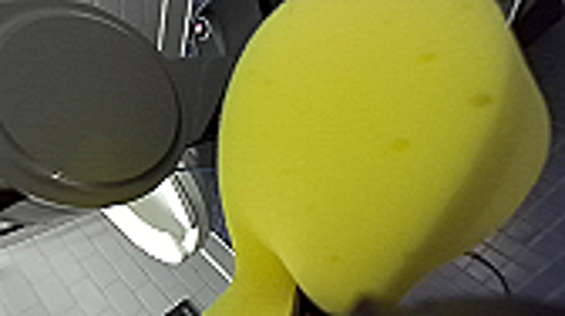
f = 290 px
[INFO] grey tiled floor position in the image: (75, 270)
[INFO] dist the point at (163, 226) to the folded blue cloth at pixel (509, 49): not in this picture
